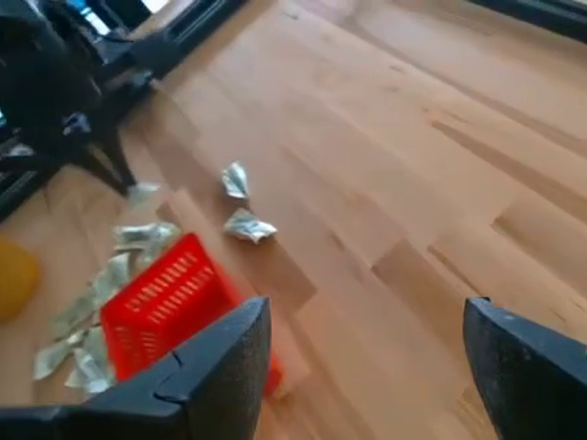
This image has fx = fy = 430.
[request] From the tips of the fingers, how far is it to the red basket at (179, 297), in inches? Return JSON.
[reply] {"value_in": 13.1}
